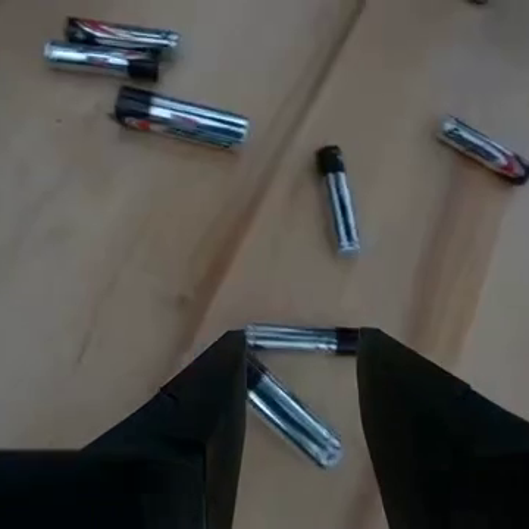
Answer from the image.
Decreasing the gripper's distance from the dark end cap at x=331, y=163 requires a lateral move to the right.
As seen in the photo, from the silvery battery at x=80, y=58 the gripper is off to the right.
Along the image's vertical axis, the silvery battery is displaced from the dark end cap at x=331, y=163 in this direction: up.
